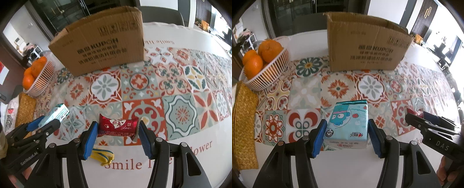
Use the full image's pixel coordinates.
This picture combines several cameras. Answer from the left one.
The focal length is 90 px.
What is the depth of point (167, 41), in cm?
26.1
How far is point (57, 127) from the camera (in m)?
0.12
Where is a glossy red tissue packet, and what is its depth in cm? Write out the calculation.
Position in the image: (117, 125)
Edges: (98, 125), (137, 129)
Apparent size = sqrt((137 - 98)^2 + (129 - 125)^2) = 39 px
True size: about 5.1 cm
Depth = focal length * true size / apparent size = 90 * 5.1 / 39 = 11.8 cm
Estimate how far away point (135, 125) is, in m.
0.11
